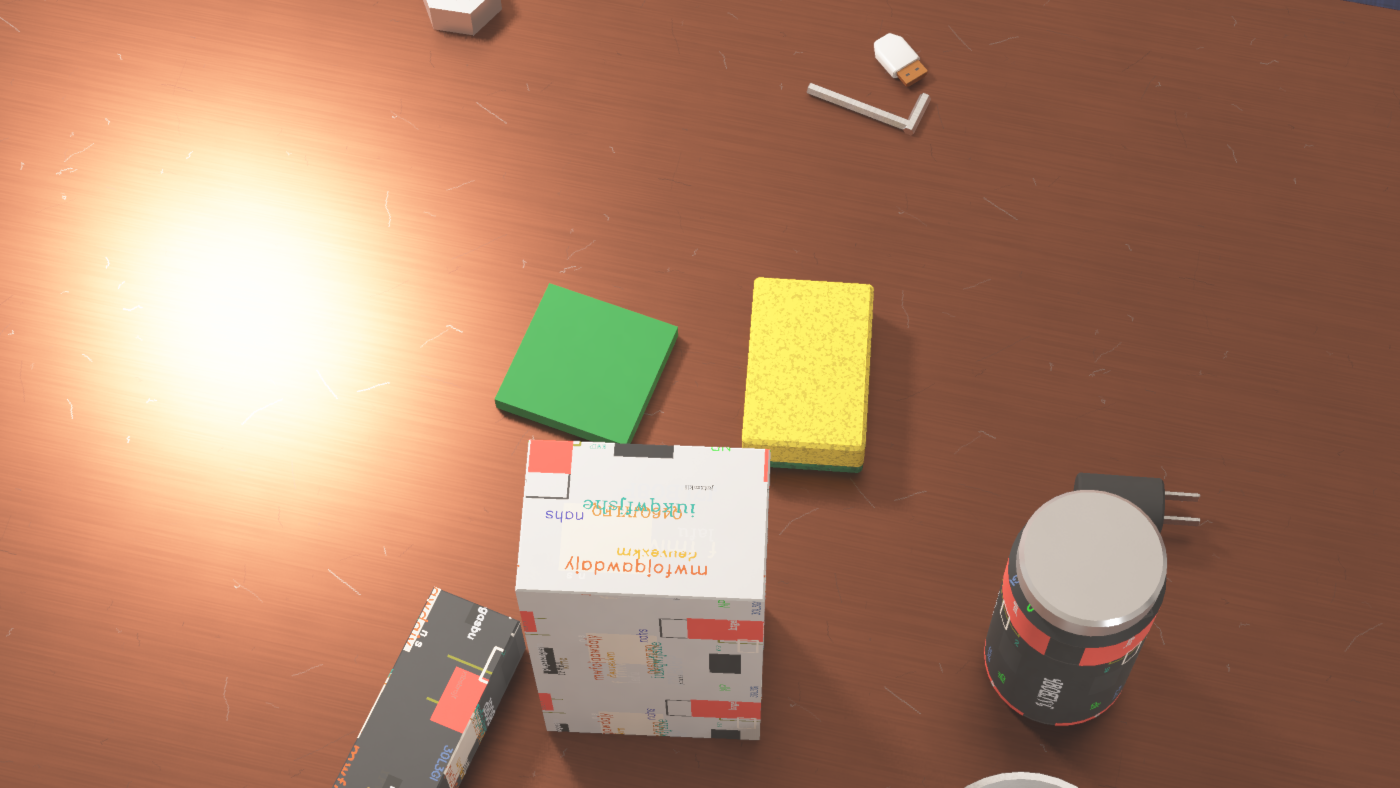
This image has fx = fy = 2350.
Input: What's the distance to the box at <645, 586> from the camera position? (in centimetres) Round it. Reply in plain English.
Output: The camera sees the box at <645, 586> at a depth of 93 cm.
Input: distance from the hex key at <873, 111> to pixel <1112, 669>? (in centimetres) Round it. Reply in plain English.
Output: Measured in 3D, the distance from the hex key at <873, 111> to pixel <1112, 669> is 35 cm.
Input: How far away from the viewer does the hex key at <873, 111> sit? (in centimetres) Round it. Reply in plain English.
Output: From the look of it, the hex key at <873, 111> is 123 cm from the camera.
Input: Roughly how far is the tile at <586, 367> from the box at <645, 586> in the actual scene? (in centimetres) Round it. Reply in plain English.
Output: The tile at <586, 367> and the box at <645, 586> are 25 cm apart.
Input: From the plug at <899, 59>, how far is pixel <575, 367>? (in centimetres) Round it. Reply in plain English.
Output: Straight-line distance, the plug at <899, 59> to pixel <575, 367>: 25 cm.
Input: how about the tile at <586, 367>, is it farther than 200 cm from the camera
True or false?
Output: false
Input: Tell me the distance between the camera and the plug at <899, 59>. (in centimetres) Round it. Reply in plain English.
Output: Measured from the camera, the plug at <899, 59> is 124 cm away.
Input: What's the depth of pixel <1112, 669> in this frame? (in centimetres) Round it. Reply in plain English.
Output: From where the picture was taken, pixel <1112, 669> is about 102 cm away.
